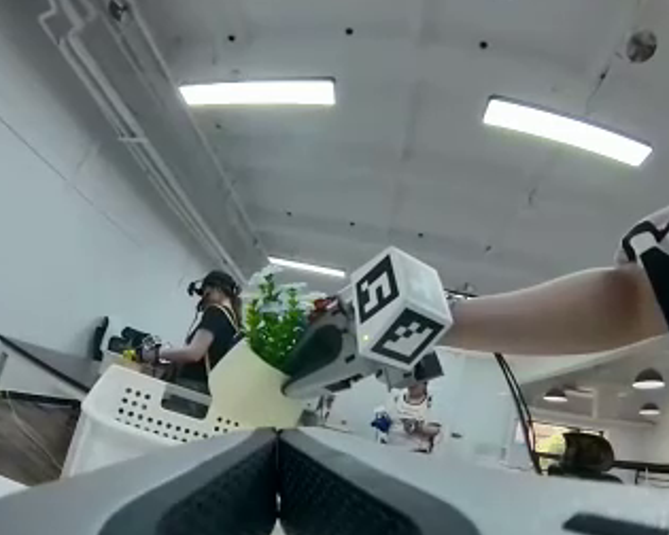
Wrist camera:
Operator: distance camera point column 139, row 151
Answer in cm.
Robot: Estimated at 282.4 cm.
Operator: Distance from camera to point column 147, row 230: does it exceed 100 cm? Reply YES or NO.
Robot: YES
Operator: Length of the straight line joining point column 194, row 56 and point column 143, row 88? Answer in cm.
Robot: Roughly 67.2 cm in a straight line.
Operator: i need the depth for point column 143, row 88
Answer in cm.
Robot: Approximately 278.3 cm.
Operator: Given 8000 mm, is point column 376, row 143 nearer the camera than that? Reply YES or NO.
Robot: YES
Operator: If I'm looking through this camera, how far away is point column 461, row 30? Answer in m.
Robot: Estimated at 2.148 m.
